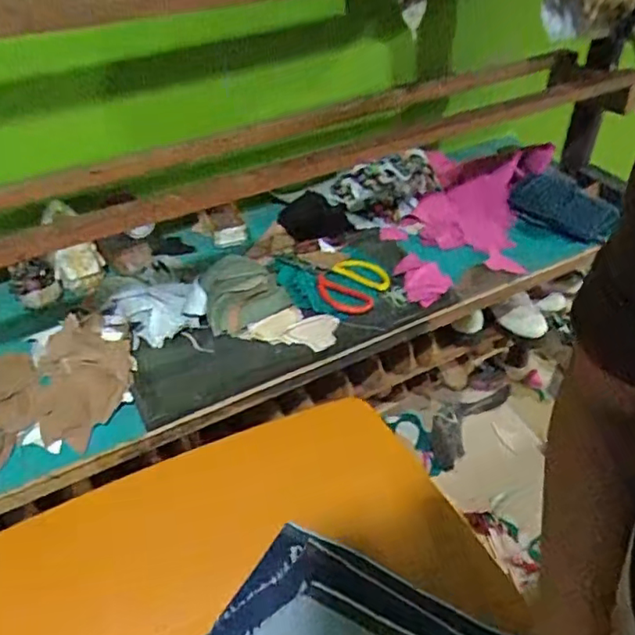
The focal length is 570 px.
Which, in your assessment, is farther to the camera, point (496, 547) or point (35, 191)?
point (496, 547)

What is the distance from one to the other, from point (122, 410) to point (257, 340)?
21.6cm

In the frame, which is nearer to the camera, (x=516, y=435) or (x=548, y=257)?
(x=548, y=257)

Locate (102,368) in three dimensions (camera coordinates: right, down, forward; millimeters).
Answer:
(-303, 72, 800)

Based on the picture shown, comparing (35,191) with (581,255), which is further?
(581,255)

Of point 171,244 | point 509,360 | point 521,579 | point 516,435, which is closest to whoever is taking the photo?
point 171,244

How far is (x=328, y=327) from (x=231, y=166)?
0.333 m

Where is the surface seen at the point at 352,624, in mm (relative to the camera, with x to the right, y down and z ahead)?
(29, 258, 477)

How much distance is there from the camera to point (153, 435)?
77.3 centimetres

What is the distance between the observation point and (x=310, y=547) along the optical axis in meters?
0.532

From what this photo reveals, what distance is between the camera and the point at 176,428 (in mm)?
788

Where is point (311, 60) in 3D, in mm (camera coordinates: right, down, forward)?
(-11, -483, 1068)

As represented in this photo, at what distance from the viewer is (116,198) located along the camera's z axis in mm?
928

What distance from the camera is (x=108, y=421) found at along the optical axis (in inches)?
30.21

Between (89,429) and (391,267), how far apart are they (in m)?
0.536

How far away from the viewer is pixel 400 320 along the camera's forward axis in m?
0.903

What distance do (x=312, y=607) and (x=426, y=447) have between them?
0.990 m

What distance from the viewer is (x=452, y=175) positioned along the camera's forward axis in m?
1.128

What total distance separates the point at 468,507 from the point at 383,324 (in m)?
0.623

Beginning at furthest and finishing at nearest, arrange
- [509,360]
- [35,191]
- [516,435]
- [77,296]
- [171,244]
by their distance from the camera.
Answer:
[509,360]
[516,435]
[171,244]
[77,296]
[35,191]

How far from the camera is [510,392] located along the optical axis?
1.445 metres

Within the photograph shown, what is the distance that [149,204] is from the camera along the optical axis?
2.221 ft

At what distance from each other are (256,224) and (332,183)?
0.600ft
